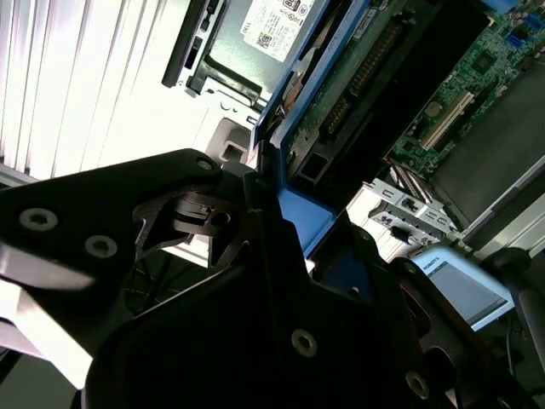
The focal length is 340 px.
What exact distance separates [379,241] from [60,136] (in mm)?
533

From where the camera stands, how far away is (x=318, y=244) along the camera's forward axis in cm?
13.5

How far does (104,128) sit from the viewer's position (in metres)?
0.491

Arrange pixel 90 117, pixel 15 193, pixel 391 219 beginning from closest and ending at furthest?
pixel 15 193, pixel 391 219, pixel 90 117

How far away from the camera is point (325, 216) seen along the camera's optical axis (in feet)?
0.427

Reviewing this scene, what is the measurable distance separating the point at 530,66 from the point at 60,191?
1.666 feet

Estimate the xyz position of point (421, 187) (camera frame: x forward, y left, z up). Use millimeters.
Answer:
(427, -190, 20)

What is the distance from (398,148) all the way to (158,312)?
45.4 cm

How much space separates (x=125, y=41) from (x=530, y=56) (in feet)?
1.626

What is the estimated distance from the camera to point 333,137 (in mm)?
126

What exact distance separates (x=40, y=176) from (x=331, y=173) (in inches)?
22.47

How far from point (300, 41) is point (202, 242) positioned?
1.324 feet

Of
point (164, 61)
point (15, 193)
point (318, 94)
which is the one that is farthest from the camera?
point (164, 61)

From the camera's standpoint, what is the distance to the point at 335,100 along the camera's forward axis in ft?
0.410

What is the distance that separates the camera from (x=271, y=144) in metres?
0.160

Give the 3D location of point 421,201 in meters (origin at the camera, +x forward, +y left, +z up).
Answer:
(0.336, -0.151, 0.001)

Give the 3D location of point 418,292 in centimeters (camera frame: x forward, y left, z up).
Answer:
(11.2, -4.9, -3.0)

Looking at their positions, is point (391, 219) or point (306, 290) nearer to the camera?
point (306, 290)

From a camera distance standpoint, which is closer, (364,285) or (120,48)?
(364,285)

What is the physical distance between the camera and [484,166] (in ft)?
1.250

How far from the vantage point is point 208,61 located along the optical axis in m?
0.281

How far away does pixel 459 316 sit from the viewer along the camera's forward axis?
107 millimetres

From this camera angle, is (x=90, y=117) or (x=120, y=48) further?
(x=90, y=117)
